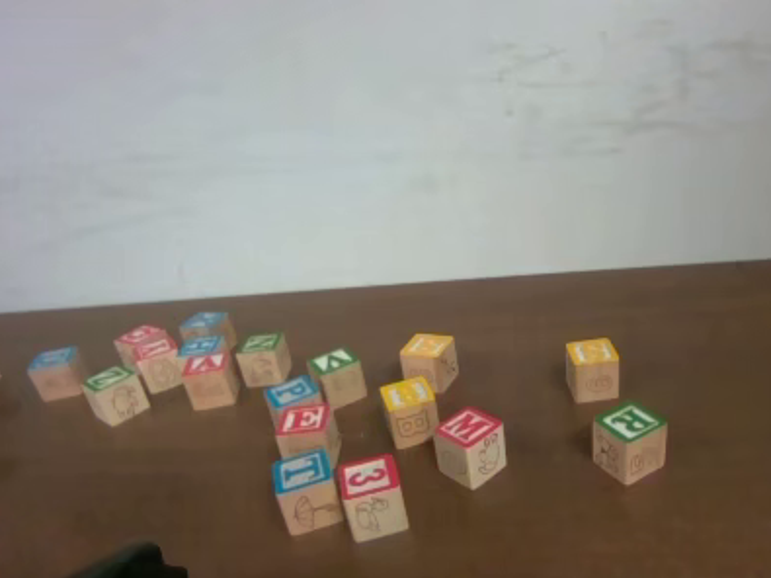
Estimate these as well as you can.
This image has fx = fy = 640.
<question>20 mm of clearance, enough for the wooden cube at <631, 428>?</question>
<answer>No.</answer>
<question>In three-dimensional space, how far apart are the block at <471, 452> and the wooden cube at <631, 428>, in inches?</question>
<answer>About 3.5 in.</answer>
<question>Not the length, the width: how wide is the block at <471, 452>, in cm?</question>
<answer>About 4.0 cm.</answer>
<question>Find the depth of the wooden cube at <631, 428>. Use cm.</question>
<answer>About 35.0 cm.</answer>
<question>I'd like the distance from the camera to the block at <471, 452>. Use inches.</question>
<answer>About 13.8 in.</answer>
